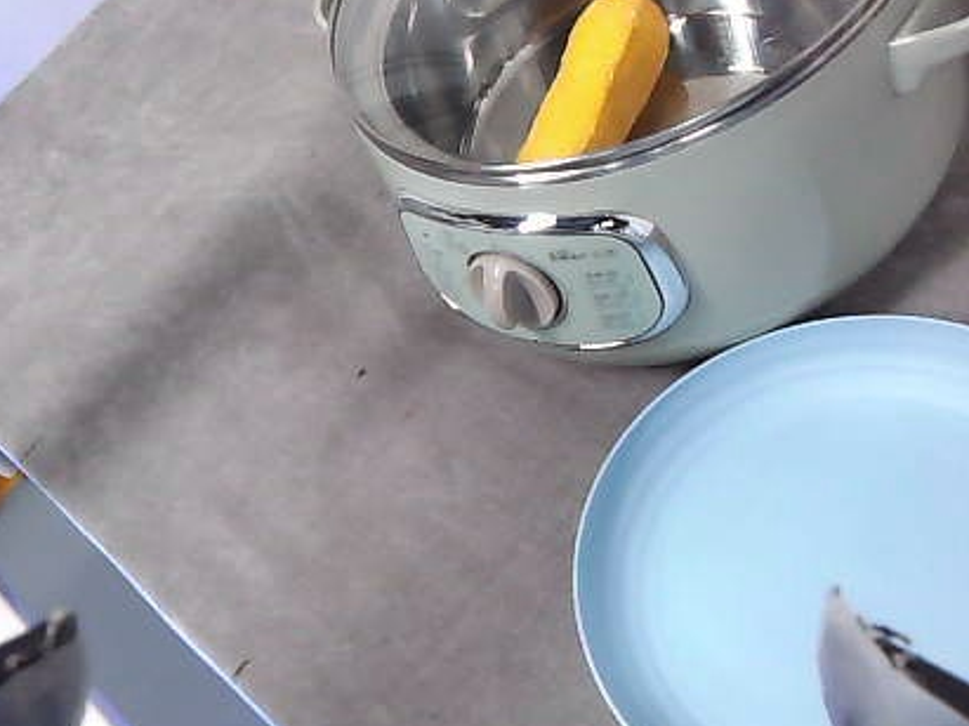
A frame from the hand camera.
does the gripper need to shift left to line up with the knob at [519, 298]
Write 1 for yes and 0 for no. 0
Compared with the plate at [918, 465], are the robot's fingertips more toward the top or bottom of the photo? Bottom
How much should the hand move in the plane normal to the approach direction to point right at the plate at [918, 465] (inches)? Right 6.8in; down 3.2in
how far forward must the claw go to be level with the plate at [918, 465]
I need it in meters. 0.254m
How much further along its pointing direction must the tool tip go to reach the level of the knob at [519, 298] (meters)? 0.291m
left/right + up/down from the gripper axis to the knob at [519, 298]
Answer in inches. Right 0.9in; down 1.0in
